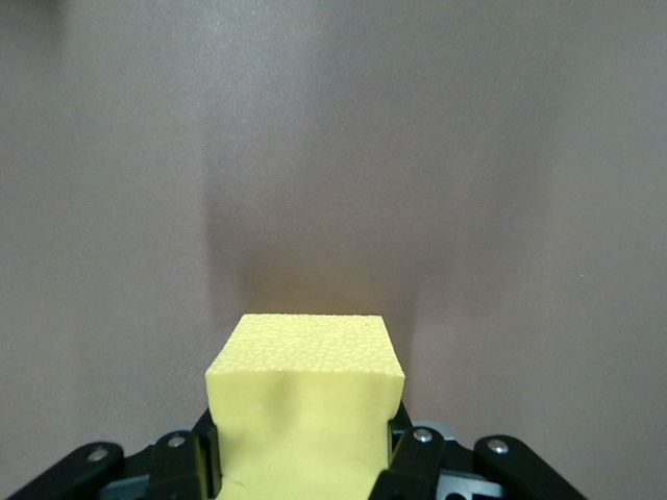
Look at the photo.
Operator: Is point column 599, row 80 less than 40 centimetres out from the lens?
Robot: Yes.
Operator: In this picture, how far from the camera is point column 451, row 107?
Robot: It's roughly 16.6 centimetres from the lens.
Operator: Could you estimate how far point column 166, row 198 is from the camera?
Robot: It's 16.7 centimetres away.
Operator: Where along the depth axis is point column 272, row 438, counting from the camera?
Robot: 11.7 centimetres.
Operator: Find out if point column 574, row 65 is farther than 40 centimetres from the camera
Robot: No.
